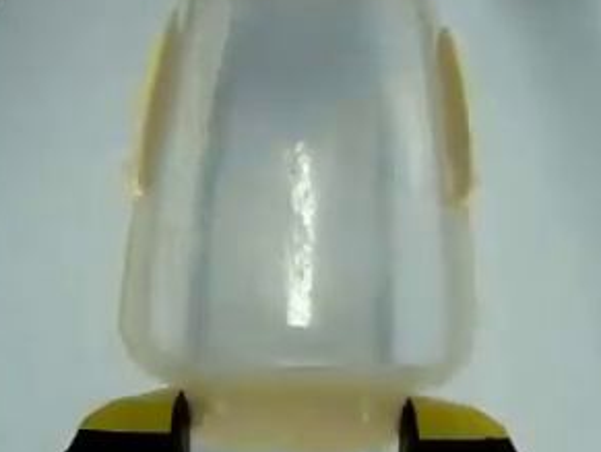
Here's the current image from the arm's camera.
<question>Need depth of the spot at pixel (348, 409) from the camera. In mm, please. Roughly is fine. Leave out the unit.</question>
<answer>115</answer>
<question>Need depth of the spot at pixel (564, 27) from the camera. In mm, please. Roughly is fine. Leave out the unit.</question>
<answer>329</answer>
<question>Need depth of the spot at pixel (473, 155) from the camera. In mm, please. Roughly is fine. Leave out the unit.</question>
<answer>274</answer>
